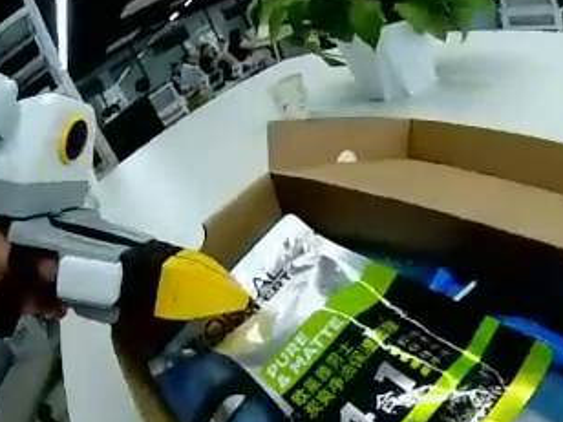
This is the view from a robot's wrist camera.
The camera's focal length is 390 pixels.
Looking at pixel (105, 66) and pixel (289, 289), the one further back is pixel (105, 66).
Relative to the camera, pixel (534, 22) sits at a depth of 2.302 metres.
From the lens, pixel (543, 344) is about 0.105 metres away.
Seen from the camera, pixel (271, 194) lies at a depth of 0.283 metres.
